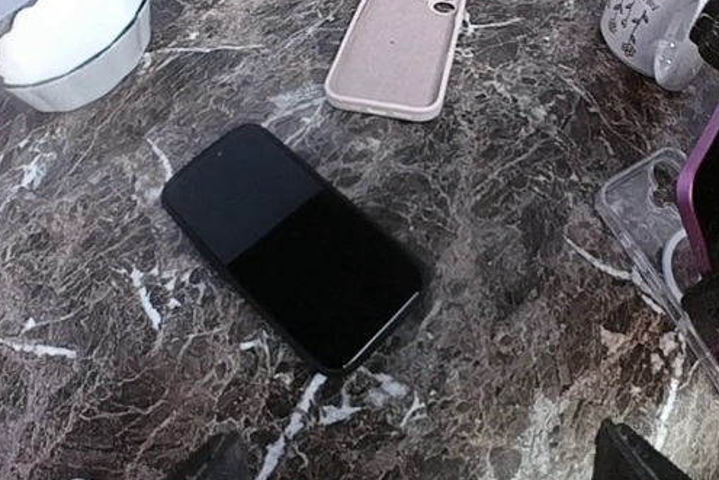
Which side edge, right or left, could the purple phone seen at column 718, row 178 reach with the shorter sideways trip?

right

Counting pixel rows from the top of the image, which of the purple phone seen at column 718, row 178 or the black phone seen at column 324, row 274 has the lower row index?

the purple phone

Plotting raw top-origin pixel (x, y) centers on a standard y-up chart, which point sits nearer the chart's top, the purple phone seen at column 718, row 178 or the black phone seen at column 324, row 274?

the black phone

